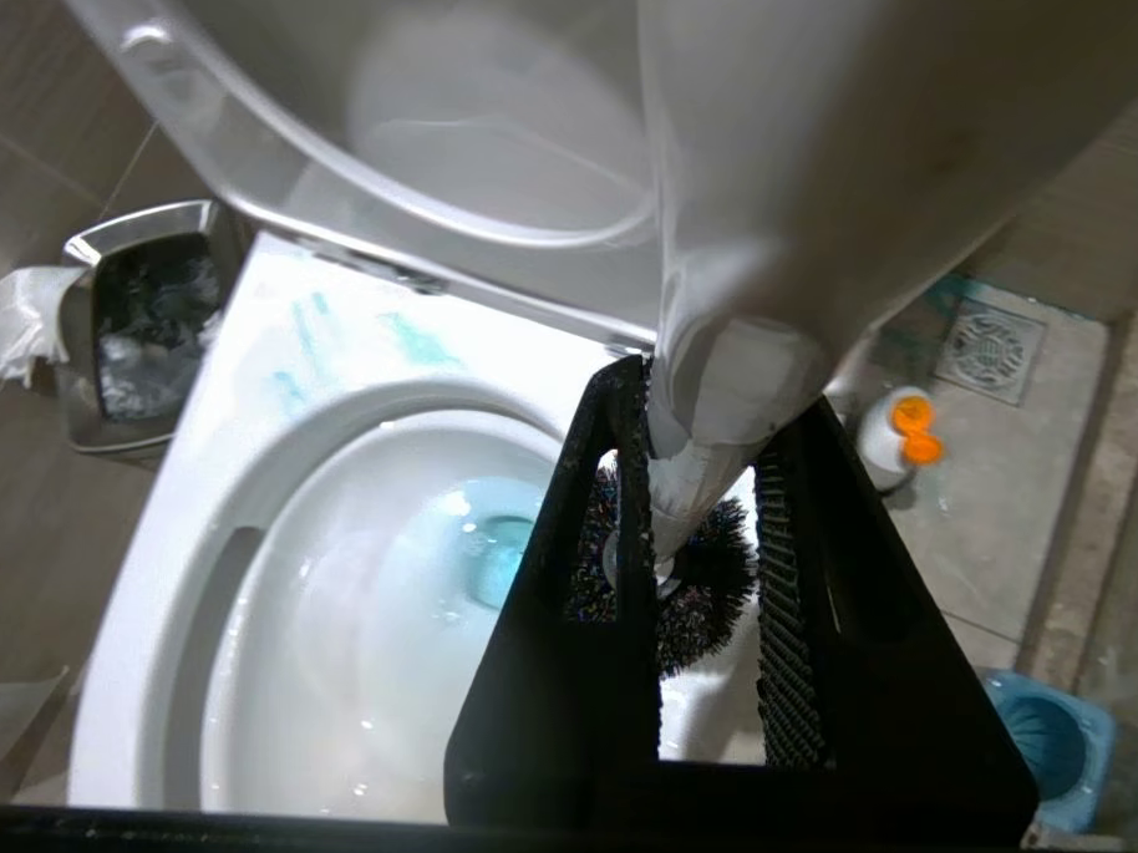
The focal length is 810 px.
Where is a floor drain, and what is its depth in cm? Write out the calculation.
Position in the image: (991, 346)
Edges: (949, 337), (1031, 365)
Span in pixels = sqrt((1031 - 949)^2 + (365 - 337)^2) = 87 px
True span ≈ 9.0 cm
Depth = focal length * true span / span in pixels = 810 * 9.0 / 87 = 83.8 cm
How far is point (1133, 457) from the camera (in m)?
0.779
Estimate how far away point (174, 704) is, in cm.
50.9
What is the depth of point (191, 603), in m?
0.513
